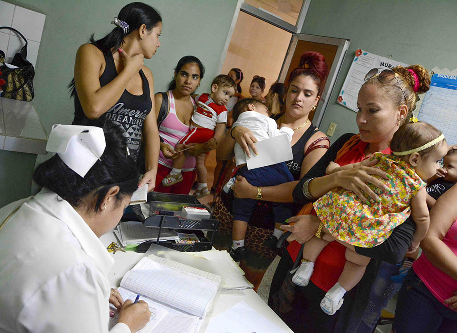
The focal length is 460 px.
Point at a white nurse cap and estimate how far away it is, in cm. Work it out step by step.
Position in the image: (77, 145)
Edge pixels: (49, 137), (102, 153)
Span in the image = sqrt((102 - 49)^2 + (153 - 137)^2) = 55 px
Actual span: about 12.4 cm
Distance from the camera = focal length * actual span / span in the image = 460 * 12.4 / 55 = 103.7 cm
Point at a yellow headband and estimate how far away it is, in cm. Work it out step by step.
Position in the image: (420, 148)
Edge pixels: (395, 155), (443, 138)
Span in the image = sqrt((443 - 395)^2 + (155 - 138)^2) = 51 px
Actual span: about 15.0 cm
Distance from the camera = focal length * actual span / span in the image = 460 * 15.0 / 51 = 135.3 cm
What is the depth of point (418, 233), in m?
1.38
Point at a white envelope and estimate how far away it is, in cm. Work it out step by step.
Position in the image: (270, 152)
Edge pixels: (247, 163), (289, 143)
Span in the image = sqrt((289 - 247)^2 + (163 - 143)^2) = 47 px
Actual span: about 17.7 cm
Distance from the camera = focal length * actual span / span in the image = 460 * 17.7 / 47 = 173.2 cm
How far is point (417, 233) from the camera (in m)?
1.38
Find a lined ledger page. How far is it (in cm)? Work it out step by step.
Position in the image: (171, 286)
Edge pixels: (126, 273), (212, 298)
Span in the image = sqrt((212 - 126)^2 + (298 - 273)^2) = 90 px
Actual span: about 25.1 cm
Distance from the camera = focal length * actual span / span in the image = 460 * 25.1 / 90 = 128.3 cm
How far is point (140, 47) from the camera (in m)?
1.71
